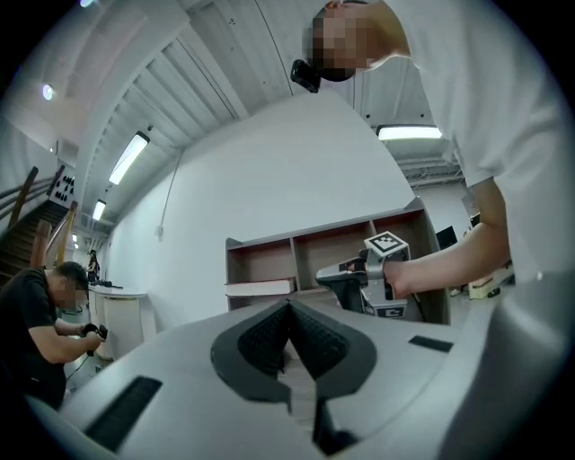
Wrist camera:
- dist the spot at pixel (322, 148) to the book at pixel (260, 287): 87.1 cm
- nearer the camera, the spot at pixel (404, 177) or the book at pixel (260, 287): The book at pixel (260, 287)
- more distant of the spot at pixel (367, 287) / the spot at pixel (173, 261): The spot at pixel (173, 261)
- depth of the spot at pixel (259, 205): 79.2 cm
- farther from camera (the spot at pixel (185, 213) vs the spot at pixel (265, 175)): The spot at pixel (185, 213)
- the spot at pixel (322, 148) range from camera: 78.2 cm
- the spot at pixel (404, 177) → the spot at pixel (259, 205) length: 86.0 cm
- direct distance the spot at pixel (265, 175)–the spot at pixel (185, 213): 78.4 cm
